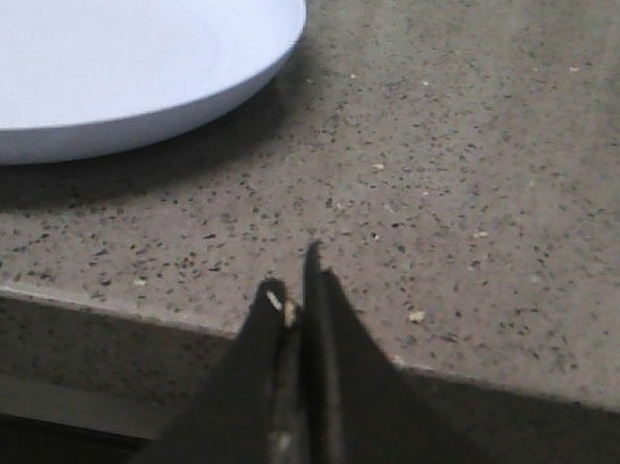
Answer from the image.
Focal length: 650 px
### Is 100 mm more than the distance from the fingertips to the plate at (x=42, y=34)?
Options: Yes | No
No

